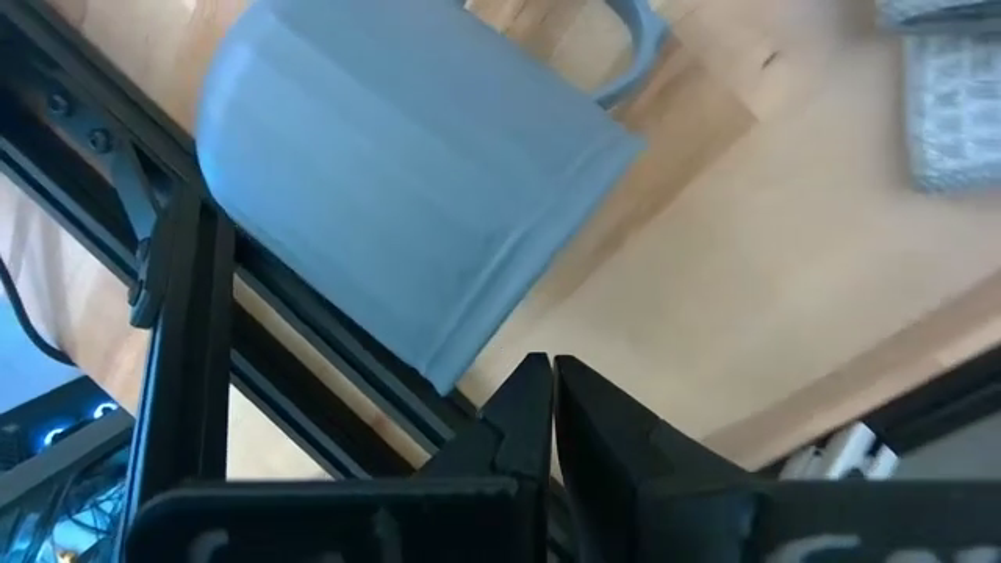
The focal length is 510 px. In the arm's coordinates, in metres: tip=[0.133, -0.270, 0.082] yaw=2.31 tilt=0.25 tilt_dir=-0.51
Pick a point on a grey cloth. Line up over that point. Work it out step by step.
Grey cloth: at (950, 28)
Spot straight below the gripper: (585, 252)
Error right in the image ≈ 0.080 m
Error up in the image ≈ 0.069 m
Image right, in the arm's axes = (cos(yaw), sin(yaw)) = (cos(2.31), sin(2.31)) = (-0.674, 0.739)
Image up, in the arm's axes = (-sin(yaw), cos(yaw)) = (-0.739, -0.674)
Move = error right * image right + error up * image up = 0.080 * (-0.674, 0.739) + 0.069 * (-0.739, -0.674) = (-0.105, 0.013) m
New position = tip + move = (0.133, -0.270) + (-0.105, 0.013) = (0.028, -0.257) m
Length of the move = sqrt((-0.105)^2 + 0.013^2) = 0.106 m
Lined up already (within 0.02 m)? 0.106 >= 0.02, so no
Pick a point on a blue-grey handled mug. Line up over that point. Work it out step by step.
Blue-grey handled mug: at (412, 161)
Spot straight below the gripper: (585, 252)
Error right in the image ≈ -0.030 m
Error up in the image ≈ 0.043 m
Image right, in the arm's axes = (cos(yaw), sin(yaw)) = (cos(2.31), sin(2.31)) = (-0.674, 0.739)
Image up, in the arm's axes = (-sin(yaw), cos(yaw)) = (-0.739, -0.674)
Move = error right * image right + error up * image up = -0.030 * (-0.674, 0.739) + 0.043 * (-0.739, -0.674) = (-0.012, -0.051) m
New position = tip + move = (0.133, -0.270) + (-0.012, -0.051) = (0.121, -0.321) m
Length of the move = sqrt((-0.012)^2 + (-0.051)^2) = 0.052 m
Lined up already (within 0.02 m)? 0.052 >= 0.02, so no
